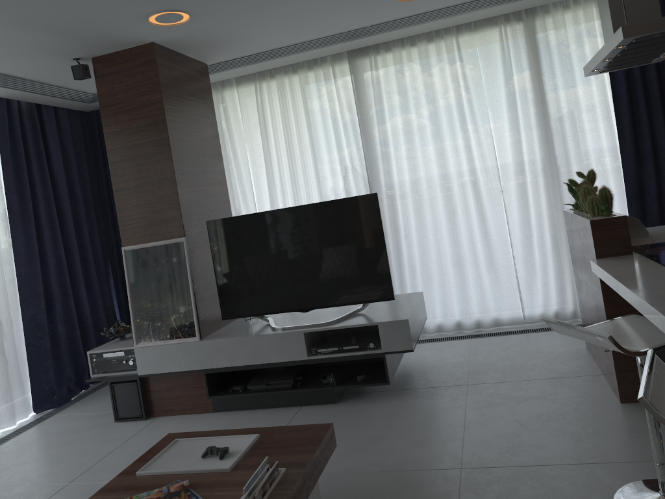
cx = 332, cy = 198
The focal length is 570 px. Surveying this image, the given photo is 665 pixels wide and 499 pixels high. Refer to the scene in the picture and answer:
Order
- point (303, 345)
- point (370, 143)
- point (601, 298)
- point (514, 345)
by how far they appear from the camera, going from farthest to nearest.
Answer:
1. point (370, 143)
2. point (514, 345)
3. point (303, 345)
4. point (601, 298)

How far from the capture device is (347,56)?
5118 millimetres

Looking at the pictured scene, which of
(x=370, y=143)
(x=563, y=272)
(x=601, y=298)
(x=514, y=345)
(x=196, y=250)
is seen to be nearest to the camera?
(x=601, y=298)

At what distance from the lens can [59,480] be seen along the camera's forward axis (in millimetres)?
3183

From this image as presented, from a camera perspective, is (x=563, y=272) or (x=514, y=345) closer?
(x=514, y=345)

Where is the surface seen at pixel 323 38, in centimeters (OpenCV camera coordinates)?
(-7, -124, 447)

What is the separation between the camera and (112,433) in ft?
12.5

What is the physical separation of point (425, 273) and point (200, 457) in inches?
117

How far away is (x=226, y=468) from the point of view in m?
2.16

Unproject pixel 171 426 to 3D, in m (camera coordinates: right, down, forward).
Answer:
(-1.05, 1.49, 3.76)

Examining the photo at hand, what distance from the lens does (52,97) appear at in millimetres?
4899

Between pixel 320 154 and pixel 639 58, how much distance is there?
270 centimetres

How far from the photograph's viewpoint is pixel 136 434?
12.2ft

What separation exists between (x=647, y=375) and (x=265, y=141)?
164 inches

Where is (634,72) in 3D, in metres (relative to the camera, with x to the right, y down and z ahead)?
(2.34, -0.97, 4.44)

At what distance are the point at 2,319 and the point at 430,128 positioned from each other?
12.3 feet

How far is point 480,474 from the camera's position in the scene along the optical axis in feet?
8.20

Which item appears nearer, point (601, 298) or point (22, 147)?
point (601, 298)

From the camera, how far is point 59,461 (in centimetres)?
346

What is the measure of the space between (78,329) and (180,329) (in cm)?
170

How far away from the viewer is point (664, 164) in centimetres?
441

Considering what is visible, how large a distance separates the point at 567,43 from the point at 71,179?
14.8 ft

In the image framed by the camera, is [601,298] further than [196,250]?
No
